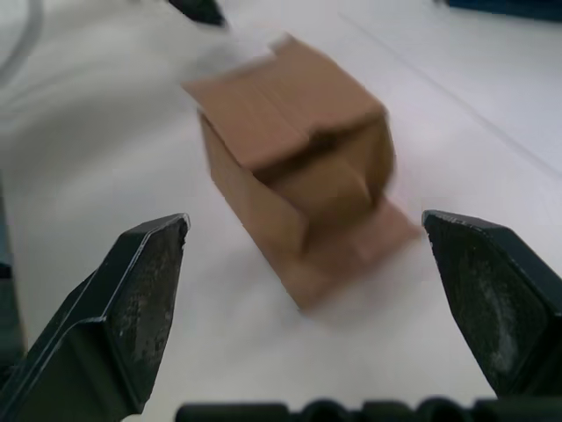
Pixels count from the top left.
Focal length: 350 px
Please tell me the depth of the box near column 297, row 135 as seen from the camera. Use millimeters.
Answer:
195mm
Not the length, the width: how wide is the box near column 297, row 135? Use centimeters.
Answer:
11.2cm
